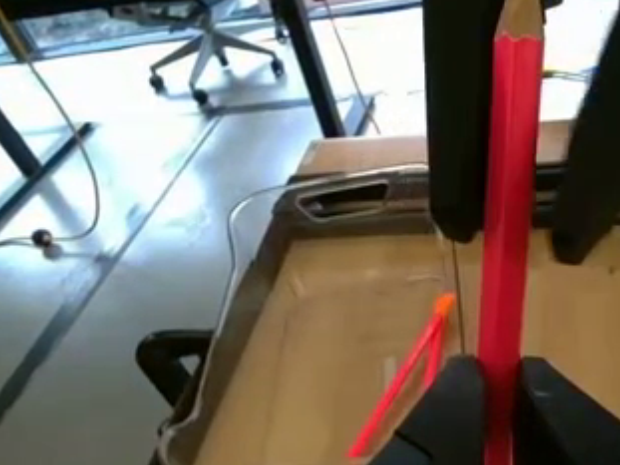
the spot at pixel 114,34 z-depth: 4.02 meters
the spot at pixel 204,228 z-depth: 2.40 meters
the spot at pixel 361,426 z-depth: 0.45 meters
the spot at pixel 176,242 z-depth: 2.38 meters
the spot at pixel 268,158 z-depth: 2.67 meters
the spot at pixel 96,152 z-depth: 3.14 meters
